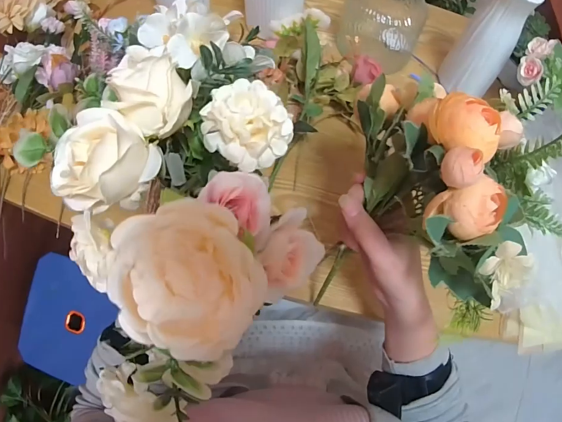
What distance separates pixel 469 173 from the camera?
7.37 inches

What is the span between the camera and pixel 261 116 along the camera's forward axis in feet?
0.533

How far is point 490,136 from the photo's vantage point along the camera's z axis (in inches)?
7.75

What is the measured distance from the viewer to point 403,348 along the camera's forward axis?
0.341 metres

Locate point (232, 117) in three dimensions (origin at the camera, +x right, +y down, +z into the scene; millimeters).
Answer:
(-21, -41, 161)

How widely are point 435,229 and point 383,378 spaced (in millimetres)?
211

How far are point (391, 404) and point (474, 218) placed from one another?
0.238 m

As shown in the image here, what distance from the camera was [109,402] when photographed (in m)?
0.146

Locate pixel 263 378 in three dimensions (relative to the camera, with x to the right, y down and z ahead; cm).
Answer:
(-2.2, 24.0, 50.1)

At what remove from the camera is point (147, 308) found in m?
0.129

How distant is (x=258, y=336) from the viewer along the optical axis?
0.637m

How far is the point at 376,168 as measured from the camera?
1.025ft

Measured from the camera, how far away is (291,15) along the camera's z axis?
0.519 m

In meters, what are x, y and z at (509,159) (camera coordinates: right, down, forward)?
(0.151, -0.030, 0.213)
